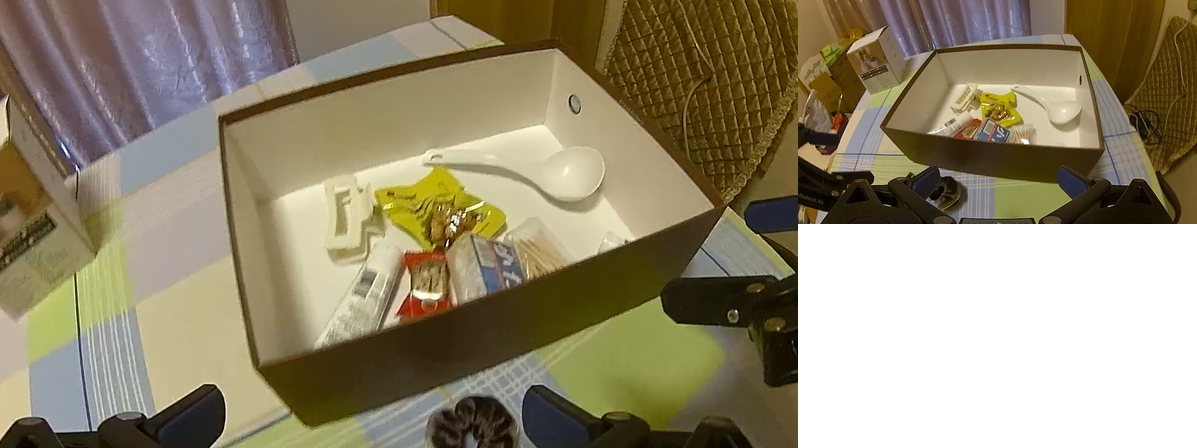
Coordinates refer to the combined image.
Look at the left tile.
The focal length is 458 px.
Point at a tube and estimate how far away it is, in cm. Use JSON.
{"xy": [364, 299], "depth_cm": 35.0}
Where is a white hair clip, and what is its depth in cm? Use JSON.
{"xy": [342, 219], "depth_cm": 40.4}
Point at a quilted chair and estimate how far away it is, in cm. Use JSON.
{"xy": [712, 54], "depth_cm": 60.1}
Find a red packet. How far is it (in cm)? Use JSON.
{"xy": [426, 283], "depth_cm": 35.4}
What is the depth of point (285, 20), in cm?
132.9
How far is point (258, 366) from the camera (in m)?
0.23
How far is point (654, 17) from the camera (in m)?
0.68
